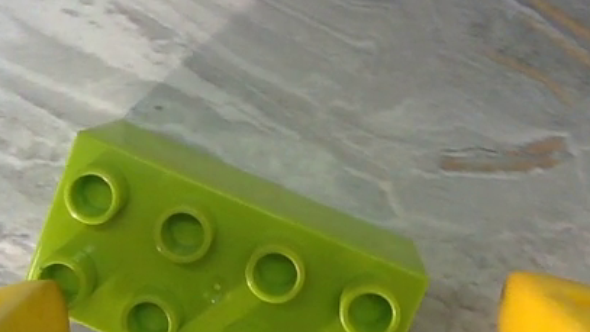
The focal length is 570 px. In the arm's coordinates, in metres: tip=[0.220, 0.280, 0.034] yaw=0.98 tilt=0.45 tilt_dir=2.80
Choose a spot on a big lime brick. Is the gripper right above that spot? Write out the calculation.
Big lime brick: pixel (231, 300)
Spot straight below the gripper: (282, 304)
Error right in the image ≈ -0.009 m
Error up in the image ≈ 0.001 m
Image right, in the arm's axes = (cos(yaw), sin(yaw)) = (cos(0.98), sin(0.98)) = (0.557, 0.830)
Image up, in the arm's axes = (-sin(yaw), cos(yaw)) = (-0.830, 0.557)
Move = error right · image right + error up · image up = -0.009 · (0.557, 0.830) + 0.001 · (-0.830, 0.557) = (-0.006, -0.007) m
Target = tip + move = (0.220, 0.280) + (-0.006, -0.007) = (0.214, 0.273) m
Length of the move = √((-0.006)² + (-0.007)²) = 0.009 m
Lined up (within 0.02 m)? 0.009 < 0.02, so yes
